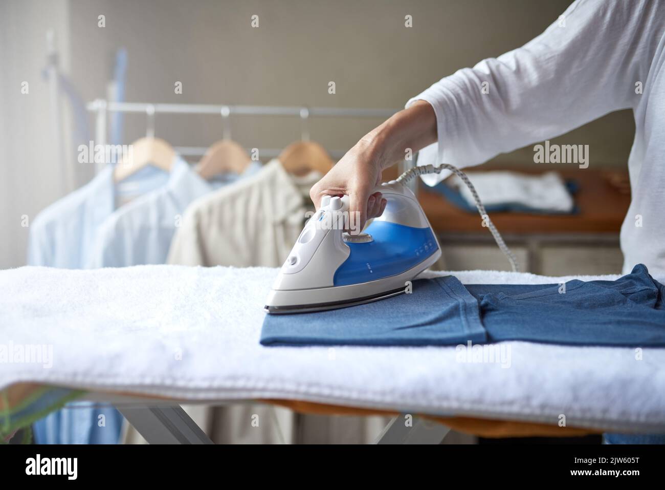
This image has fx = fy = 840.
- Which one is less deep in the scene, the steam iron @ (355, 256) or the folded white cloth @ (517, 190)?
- Looks like the steam iron.
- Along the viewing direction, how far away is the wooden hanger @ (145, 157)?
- The wooden hanger @ (145, 157) sits about 214.3 cm away.
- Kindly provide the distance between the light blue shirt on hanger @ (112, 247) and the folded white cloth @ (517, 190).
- It comes to 118.9 cm.
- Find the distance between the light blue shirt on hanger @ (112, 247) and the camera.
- About 191.4 cm.
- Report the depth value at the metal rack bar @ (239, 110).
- 214.6 cm, roughly.
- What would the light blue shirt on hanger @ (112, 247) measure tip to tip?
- I'd say 67.2 cm.
